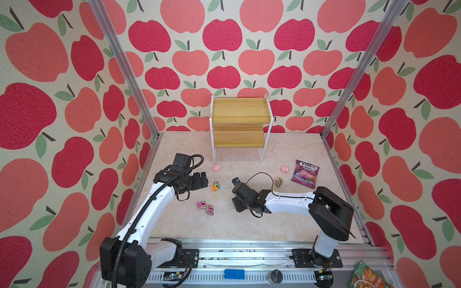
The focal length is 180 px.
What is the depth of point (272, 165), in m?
1.08
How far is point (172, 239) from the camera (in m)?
0.69
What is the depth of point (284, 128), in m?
1.25
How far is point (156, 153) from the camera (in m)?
1.15
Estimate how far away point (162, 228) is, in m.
0.83
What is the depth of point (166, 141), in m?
1.20
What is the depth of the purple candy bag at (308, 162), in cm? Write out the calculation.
Edges: (296, 159), (319, 166)
Real span ≈ 13.6 cm
Apparent span = sqrt((319 - 296)^2 + (166 - 159)^2) = 24 px
Depth = focal length * real span / apparent span = 180 * 13.6 / 24 = 102.0 cm
